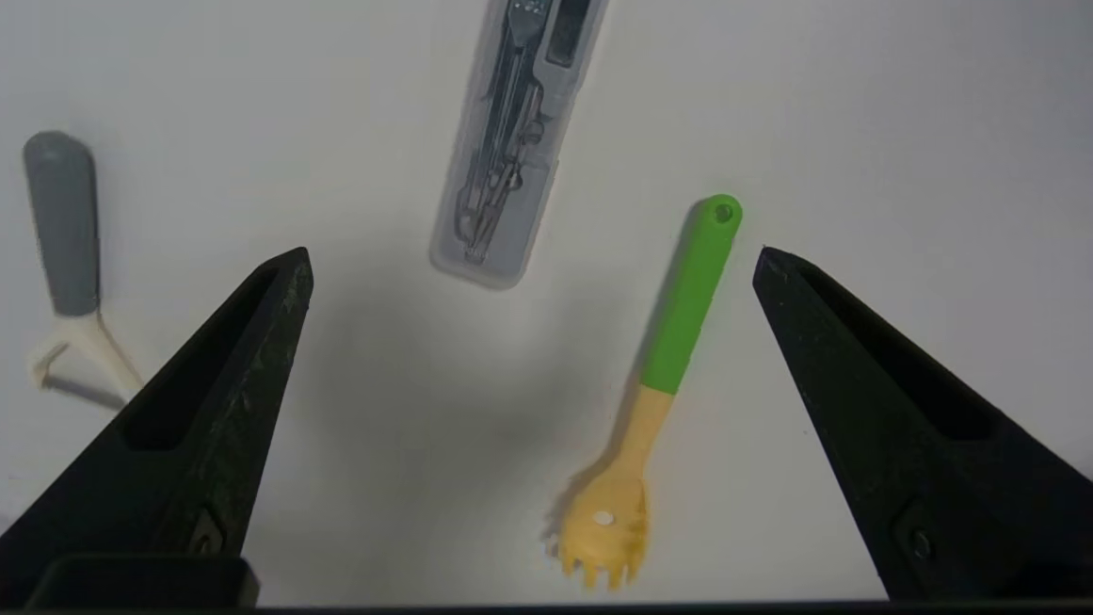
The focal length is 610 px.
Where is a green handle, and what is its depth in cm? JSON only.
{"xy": [718, 216], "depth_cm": 21.0}
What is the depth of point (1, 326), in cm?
33.8
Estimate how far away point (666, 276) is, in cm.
23.3
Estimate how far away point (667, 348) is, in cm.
22.8
